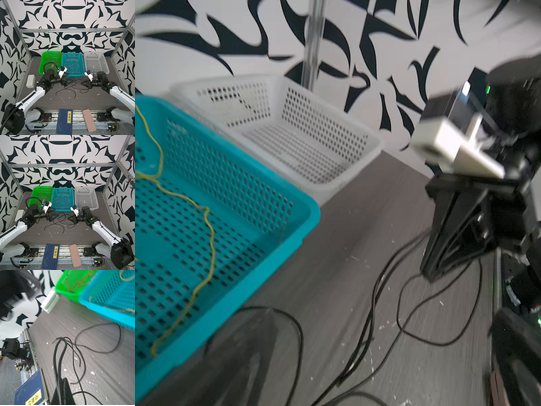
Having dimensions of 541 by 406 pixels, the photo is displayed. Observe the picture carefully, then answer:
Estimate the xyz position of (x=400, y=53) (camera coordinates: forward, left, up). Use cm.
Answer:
(60.5, -17.8, 39.6)

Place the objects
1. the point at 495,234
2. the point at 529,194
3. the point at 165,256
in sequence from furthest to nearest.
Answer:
the point at 165,256 → the point at 495,234 → the point at 529,194

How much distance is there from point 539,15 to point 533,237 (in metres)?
0.526

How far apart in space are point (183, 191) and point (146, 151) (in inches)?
3.31

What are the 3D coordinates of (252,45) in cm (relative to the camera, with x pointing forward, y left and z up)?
(59.2, 20.2, 36.3)

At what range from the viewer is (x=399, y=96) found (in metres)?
0.658

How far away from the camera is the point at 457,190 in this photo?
0.200m

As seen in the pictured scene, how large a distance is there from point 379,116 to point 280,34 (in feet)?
1.109

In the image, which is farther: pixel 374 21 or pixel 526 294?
pixel 374 21

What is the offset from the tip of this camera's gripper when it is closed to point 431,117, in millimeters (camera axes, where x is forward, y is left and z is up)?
(74, -57, 112)

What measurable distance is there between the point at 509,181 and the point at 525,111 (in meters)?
0.067

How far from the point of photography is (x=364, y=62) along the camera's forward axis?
0.673 meters

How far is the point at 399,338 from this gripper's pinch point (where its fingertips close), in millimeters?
289

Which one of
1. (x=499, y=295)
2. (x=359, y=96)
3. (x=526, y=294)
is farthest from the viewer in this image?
(x=359, y=96)

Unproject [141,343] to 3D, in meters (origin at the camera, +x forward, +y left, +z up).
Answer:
(0.284, 0.199, -0.136)

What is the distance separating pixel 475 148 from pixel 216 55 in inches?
23.14

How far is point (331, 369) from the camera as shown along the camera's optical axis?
295 mm

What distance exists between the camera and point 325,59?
2.422ft

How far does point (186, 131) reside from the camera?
40.5 cm

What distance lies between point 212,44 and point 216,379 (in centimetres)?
61.9

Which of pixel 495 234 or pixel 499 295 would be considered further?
pixel 499 295

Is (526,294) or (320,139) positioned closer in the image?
(526,294)

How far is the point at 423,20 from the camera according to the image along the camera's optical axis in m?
0.539

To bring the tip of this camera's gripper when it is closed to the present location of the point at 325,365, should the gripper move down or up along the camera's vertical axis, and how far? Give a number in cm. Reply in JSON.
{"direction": "down", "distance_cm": 14.3}

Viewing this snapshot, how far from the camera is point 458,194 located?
201mm

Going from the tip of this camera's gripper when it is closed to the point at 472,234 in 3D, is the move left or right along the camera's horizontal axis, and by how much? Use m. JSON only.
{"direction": "right", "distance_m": 0.110}

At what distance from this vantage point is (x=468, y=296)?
406 mm
